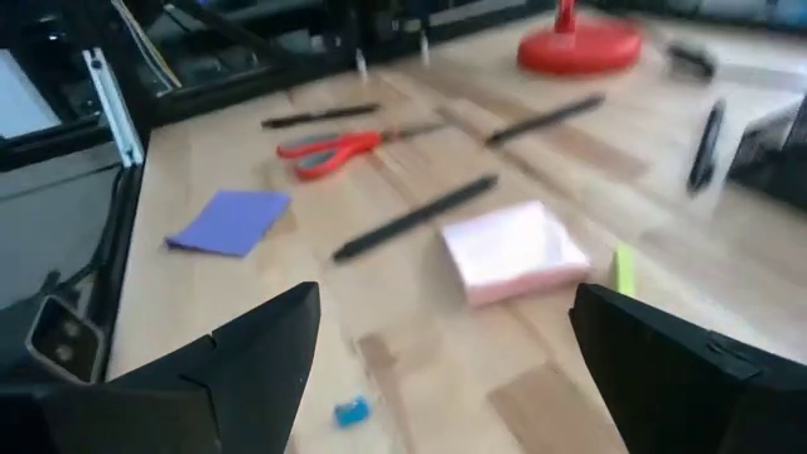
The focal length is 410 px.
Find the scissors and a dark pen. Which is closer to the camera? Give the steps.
Scissors: pixel (325, 150), depth ≈ 40.8 cm
Dark pen: pixel (701, 172), depth ≈ 30.2 cm
Depths: 30.2 < 40.8
Answer: dark pen
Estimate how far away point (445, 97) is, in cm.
49.0
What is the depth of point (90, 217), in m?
0.39
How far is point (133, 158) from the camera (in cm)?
47.6
